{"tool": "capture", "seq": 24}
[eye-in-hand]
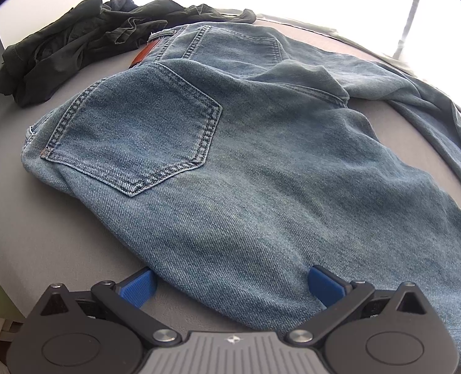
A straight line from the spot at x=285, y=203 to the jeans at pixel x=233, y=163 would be 5.3 centimetres long.
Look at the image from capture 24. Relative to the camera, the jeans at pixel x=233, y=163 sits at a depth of 18.6 centimetres.
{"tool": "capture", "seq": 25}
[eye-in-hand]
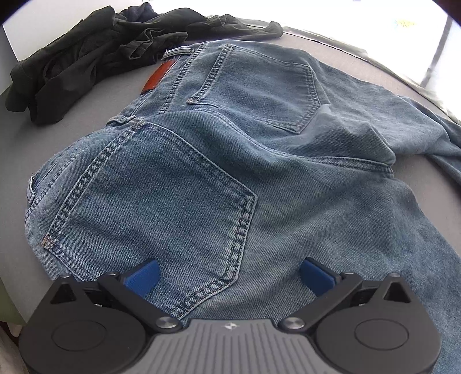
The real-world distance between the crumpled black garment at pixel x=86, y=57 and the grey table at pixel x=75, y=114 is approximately 10.8 centimetres.
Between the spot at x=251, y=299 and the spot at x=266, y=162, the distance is 9.9 centimetres.
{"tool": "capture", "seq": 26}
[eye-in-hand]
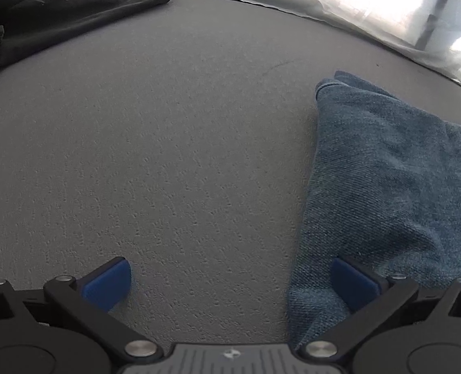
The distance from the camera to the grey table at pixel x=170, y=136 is 21.2 centimetres.
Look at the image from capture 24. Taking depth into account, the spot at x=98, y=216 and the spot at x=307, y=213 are 15.0 centimetres apart.
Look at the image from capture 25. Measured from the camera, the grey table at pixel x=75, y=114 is 26.1 centimetres away.
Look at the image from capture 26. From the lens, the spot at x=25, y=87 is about 23.3 centimetres away.
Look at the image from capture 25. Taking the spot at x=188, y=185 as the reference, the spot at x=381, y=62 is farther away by 15.8 centimetres.
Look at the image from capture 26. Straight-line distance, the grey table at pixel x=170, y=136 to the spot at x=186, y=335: 13.3 centimetres.
